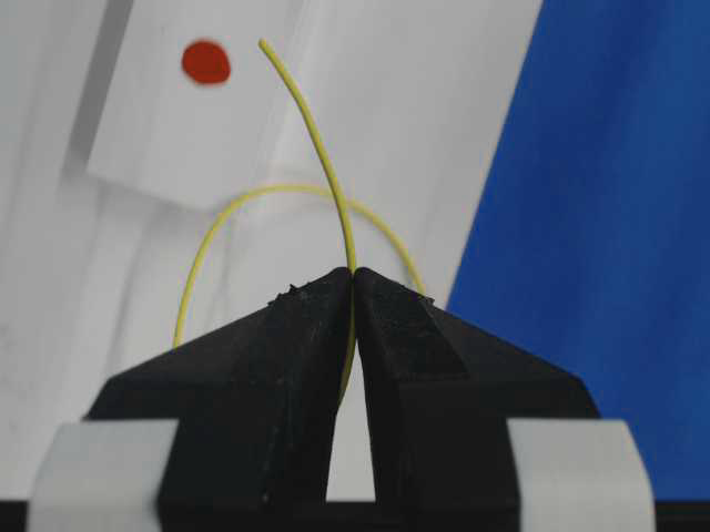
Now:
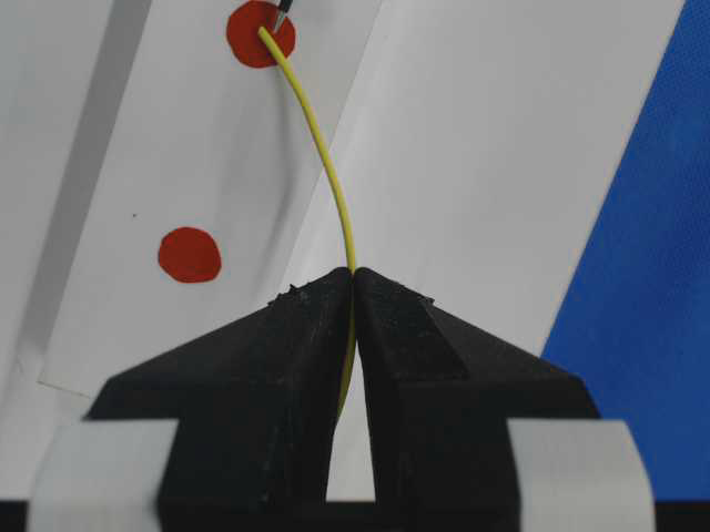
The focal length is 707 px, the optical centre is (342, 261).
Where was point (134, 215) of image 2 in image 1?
[163, 30]
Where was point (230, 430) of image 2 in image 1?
on the gripper
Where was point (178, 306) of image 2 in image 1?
[197, 103]
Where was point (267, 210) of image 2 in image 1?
[265, 26]
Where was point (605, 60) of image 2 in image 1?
out of view
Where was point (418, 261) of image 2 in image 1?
[385, 85]
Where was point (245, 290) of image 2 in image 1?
[249, 90]
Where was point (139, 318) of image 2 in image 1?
[167, 112]
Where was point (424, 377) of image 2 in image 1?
on the gripper
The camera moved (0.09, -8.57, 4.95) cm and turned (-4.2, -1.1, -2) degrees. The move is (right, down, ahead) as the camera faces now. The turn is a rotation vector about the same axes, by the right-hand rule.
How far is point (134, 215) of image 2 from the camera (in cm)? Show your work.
Match in image 1: (163, 30)
Lens distortion: small
Corrected for the turn = (163, 30) rotated by (4.2, 1.1, 2) degrees = (182, -34)
Shift in y = -34 - 215 = -249 px
Pixels from centre = -34 - 261 = -295 px
Depth = (focal length * move down - pixels from centre * move ahead) / shift = (707 * (-8.57) - (-295) * 4.95) / (-249) = (-6058.99 - (-1460.25)) / (-249) = -4598.74 / (-249) = 18.5 cm
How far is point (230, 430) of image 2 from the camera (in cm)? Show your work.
Match in image 1: it moves with the camera, so can't triangulate
Depth by eye: about 7.0 cm
